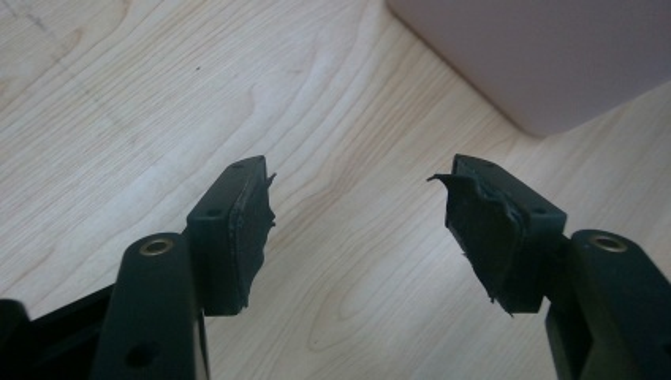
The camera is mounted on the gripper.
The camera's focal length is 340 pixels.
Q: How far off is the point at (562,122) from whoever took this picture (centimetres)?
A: The camera is 19.3 cm from the point at (562,122).
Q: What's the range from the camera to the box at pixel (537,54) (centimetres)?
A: Around 17.1 cm.
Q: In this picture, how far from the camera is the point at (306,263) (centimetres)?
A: Roughly 18.6 cm.
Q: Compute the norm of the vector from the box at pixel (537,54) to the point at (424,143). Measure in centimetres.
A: 7.3 cm or so.
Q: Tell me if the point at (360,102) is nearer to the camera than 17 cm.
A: No.
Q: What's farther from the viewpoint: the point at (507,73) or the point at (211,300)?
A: Farther: the point at (507,73)
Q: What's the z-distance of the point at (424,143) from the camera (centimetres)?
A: Its depth is about 21.0 cm.
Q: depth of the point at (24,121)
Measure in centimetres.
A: It's about 18.6 cm away.
